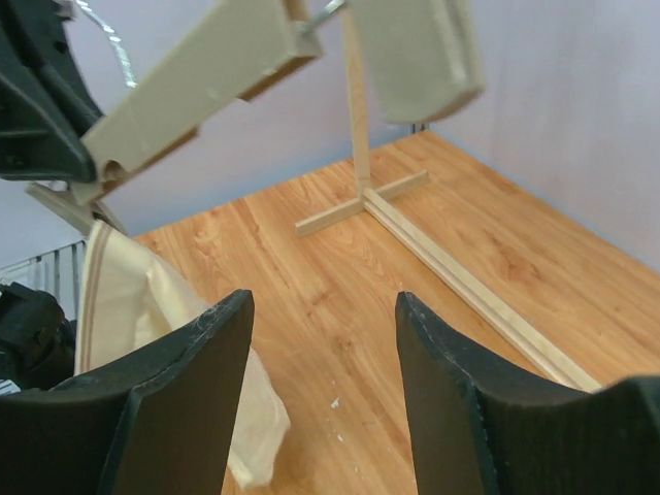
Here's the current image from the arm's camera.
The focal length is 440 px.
Determine whether point 212,219 is positioned farther from the camera than point 33,188. Answer: Yes.
Determine whether point 154,279 is positioned farther from the camera than point 308,38. Answer: Yes.
Determine whether point 232,281 is positioned farther from the camera than point 277,130. Answer: No.
Point 85,385 to point 277,130, how far? Answer: 817 millimeters
For this image, determine the depth of point 85,385. Answer: I'd say 73 millimeters.
Point 308,38 from point 232,281, distance? Answer: Estimated: 608 millimeters.
What's the 3D distance point 154,279 to point 33,188? Answer: That's roughly 81 millimeters.
